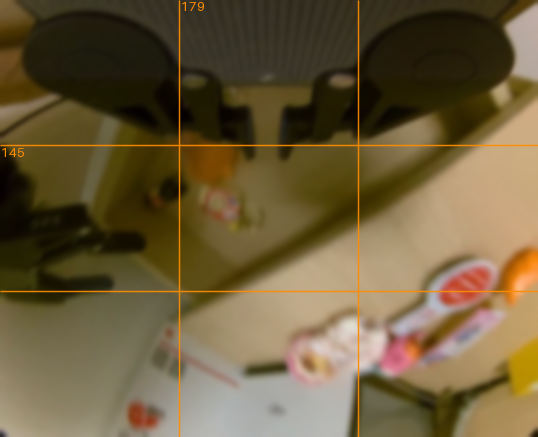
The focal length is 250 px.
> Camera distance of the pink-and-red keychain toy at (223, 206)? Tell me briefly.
It's about 30.4 centimeters away.
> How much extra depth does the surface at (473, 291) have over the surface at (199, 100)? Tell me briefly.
About 6.9 centimeters.
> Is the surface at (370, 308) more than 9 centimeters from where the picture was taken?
yes
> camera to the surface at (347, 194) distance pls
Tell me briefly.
Roughly 26.6 centimeters from the viewpoint.
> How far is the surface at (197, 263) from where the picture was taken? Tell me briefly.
It's roughly 33.9 centimeters from the lens.
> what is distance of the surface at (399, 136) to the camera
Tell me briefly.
About 21.5 centimeters.
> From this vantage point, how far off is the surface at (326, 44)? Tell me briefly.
It's 4.8 centimeters away.
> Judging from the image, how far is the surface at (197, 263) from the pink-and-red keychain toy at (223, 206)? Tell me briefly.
Estimated: 9.9 centimeters.
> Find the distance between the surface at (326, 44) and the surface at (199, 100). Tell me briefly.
Around 4.1 centimeters.
